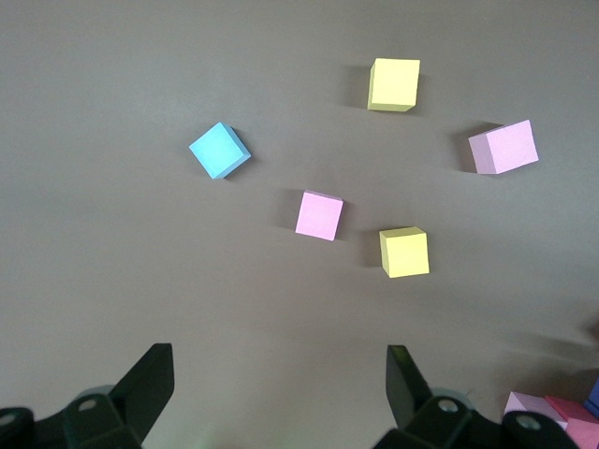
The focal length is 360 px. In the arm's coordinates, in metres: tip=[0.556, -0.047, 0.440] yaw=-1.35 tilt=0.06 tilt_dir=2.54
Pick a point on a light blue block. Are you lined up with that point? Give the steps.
Light blue block: at (220, 149)
Where the gripper would land: (307, 235)
Gap right in the picture ≈ -0.125 m
Gap up in the picture ≈ 0.132 m
Picture right, in the arm's axes = (cos(yaw), sin(yaw)) = (cos(-1.35), sin(-1.35)) = (0.219, -0.976)
Picture up, in the arm's axes = (-sin(yaw), cos(yaw)) = (0.976, 0.219)
Move = gap right × picture right + gap up × picture up = -0.125 × (0.219, -0.976) + 0.132 × (0.976, 0.219) = (0.101, 0.151) m
Goal = tip + move = (0.556, -0.047) + (0.101, 0.151) = (0.657, 0.104) m
Length of the move = √(0.101² + 0.151²) = 0.182 m
Lined up (within 0.02 m)? 0.182 ≥ 0.02, so no
